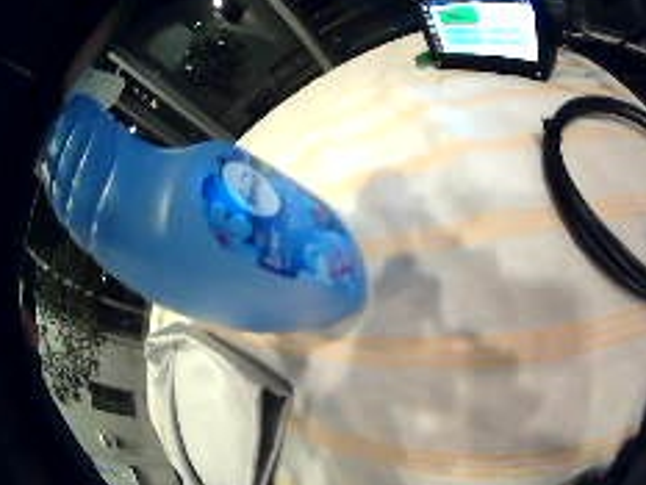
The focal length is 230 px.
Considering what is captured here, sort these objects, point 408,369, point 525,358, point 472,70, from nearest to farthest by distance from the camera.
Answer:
point 525,358, point 408,369, point 472,70

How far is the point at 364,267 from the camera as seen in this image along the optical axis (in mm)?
140

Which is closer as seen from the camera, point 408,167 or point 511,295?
point 511,295

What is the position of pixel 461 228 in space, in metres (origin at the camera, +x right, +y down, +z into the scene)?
(0.079, -0.008, 0.114)

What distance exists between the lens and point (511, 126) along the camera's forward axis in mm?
111

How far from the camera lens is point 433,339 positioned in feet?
0.33

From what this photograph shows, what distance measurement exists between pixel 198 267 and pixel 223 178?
3.7cm

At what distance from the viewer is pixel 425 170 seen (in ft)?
0.47

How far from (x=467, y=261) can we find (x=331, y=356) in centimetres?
10.1

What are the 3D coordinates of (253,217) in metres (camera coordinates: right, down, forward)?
(-0.029, -0.010, 0.093)

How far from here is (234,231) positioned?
0.09m

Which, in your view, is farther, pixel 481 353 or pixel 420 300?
pixel 420 300

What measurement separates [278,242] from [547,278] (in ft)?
0.44

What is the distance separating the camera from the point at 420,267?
122 mm

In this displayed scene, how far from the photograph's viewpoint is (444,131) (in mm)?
147

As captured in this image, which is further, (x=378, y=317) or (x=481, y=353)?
(x=378, y=317)

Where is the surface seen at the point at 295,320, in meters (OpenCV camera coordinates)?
(-0.016, 0.040, 0.115)

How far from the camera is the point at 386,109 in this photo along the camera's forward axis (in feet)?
0.66

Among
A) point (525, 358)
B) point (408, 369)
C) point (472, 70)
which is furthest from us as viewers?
point (472, 70)

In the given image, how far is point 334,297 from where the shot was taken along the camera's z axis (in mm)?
117

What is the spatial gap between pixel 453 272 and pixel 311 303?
0.253 ft

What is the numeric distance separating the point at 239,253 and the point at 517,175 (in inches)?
6.19

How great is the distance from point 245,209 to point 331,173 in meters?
0.13
